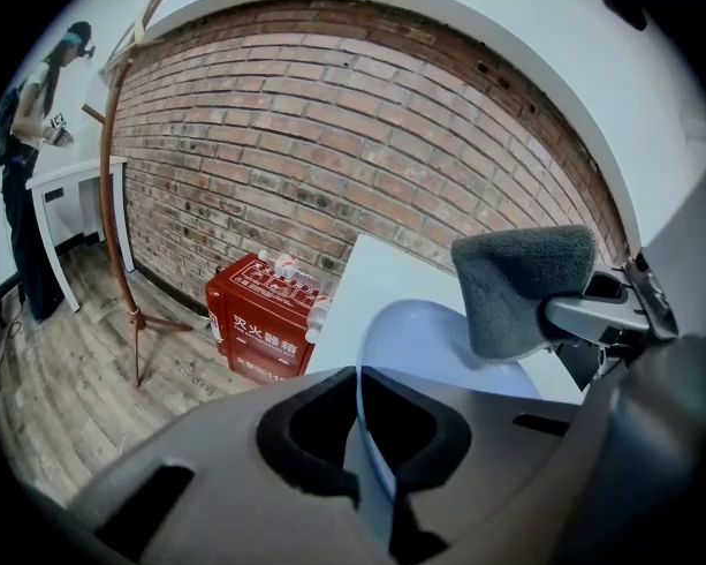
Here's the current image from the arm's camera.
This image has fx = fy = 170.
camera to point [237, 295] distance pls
420 millimetres
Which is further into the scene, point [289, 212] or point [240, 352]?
Point [240, 352]
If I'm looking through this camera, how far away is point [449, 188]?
412 millimetres
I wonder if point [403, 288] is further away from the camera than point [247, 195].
Nope
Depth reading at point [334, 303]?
207 millimetres
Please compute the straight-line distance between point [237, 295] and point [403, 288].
419 millimetres
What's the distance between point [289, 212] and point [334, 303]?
418 millimetres
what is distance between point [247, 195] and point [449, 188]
621 millimetres
